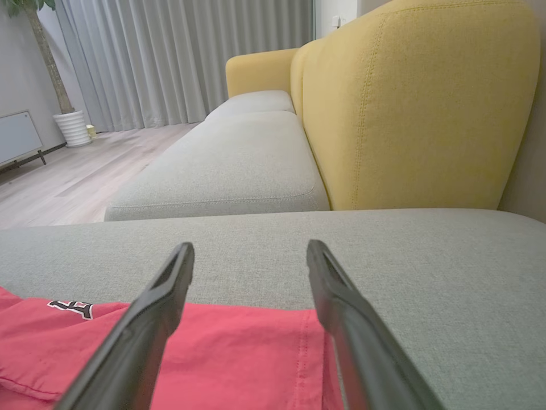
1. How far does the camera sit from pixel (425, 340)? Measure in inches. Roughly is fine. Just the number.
9
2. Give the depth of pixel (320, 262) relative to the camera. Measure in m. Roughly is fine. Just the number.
0.10
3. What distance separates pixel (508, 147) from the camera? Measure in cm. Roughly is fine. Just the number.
52
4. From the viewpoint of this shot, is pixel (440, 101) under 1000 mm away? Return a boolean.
true
